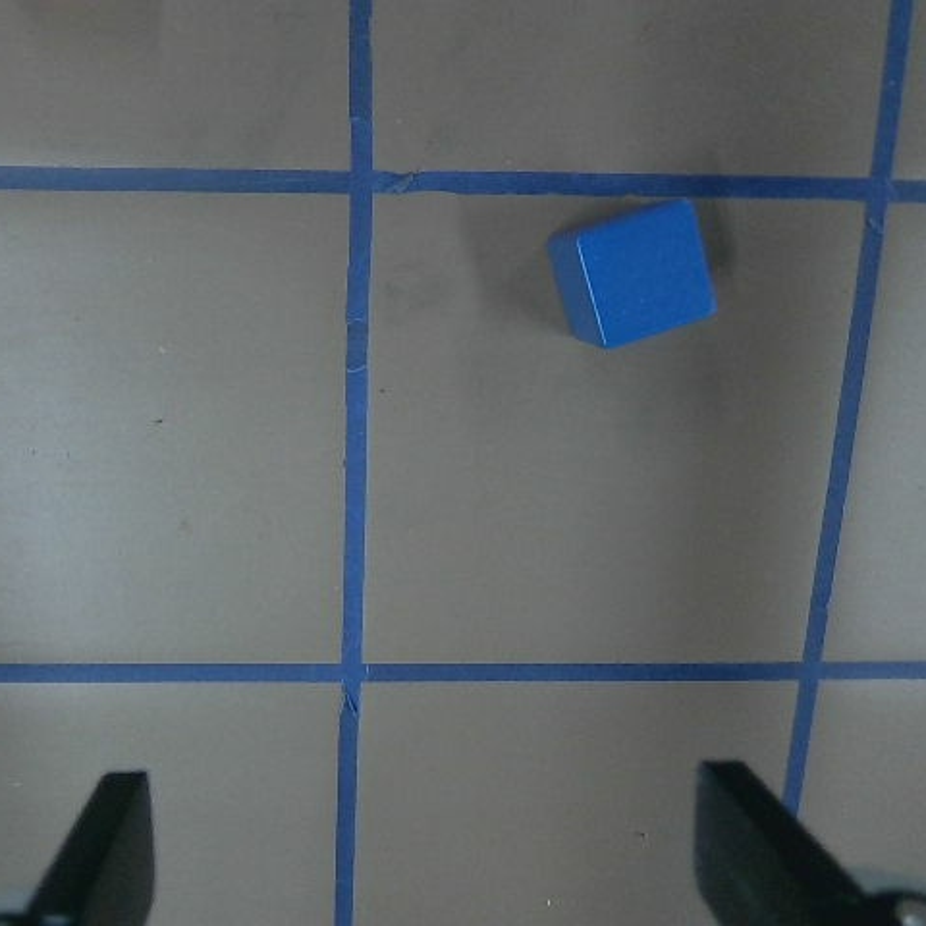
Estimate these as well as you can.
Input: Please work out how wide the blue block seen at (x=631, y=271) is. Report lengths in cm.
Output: 6.3
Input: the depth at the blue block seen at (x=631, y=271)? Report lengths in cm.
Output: 36.5
